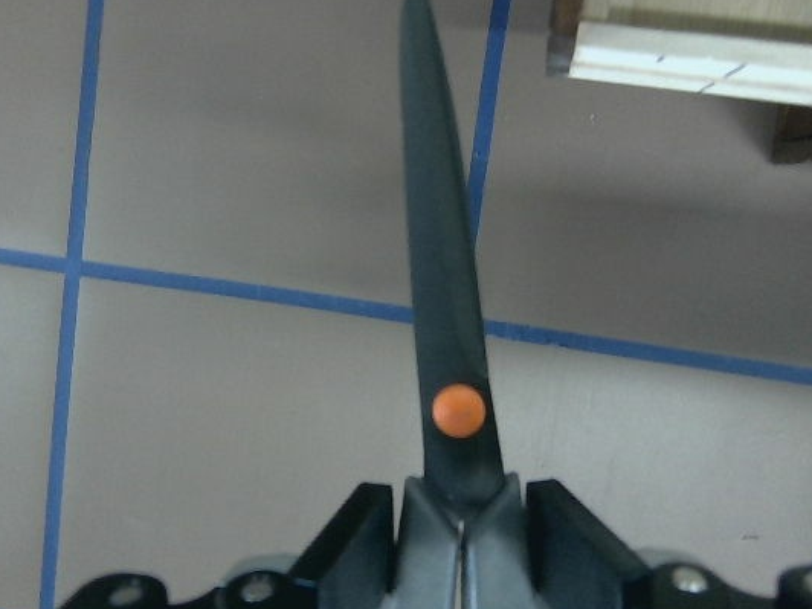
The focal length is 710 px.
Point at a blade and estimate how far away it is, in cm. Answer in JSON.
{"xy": [463, 466], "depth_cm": 14.2}
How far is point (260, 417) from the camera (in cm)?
43.9
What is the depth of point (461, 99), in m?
0.41
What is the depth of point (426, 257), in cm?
16.0
